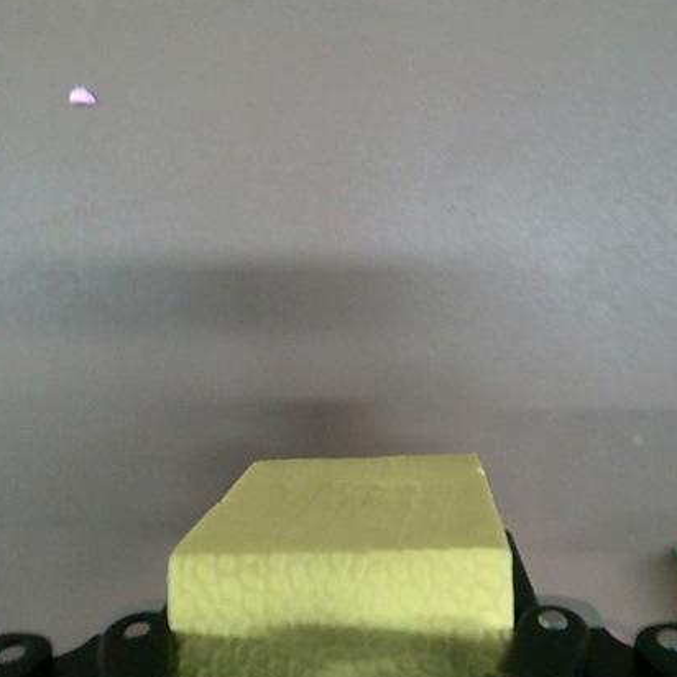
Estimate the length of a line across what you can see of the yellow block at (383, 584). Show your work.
True span ≈ 6.1 cm
Edge pixels: (168, 584), (511, 584)
Span in the image = 511 − 168 = 343 px
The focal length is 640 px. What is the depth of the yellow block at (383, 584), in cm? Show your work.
Distance from the camera = focal length × true span ÷ span in the image = 640 × 6.1 ÷ 343 = 11.4 cm
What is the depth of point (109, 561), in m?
0.28
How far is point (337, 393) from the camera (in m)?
0.27
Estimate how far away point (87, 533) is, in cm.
28.1
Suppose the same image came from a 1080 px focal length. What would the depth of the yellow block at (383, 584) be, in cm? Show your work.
Distance from the camera = focal length × true span ÷ span in the image = 1080 × 6.1 ÷ 343 = 19.2 cm
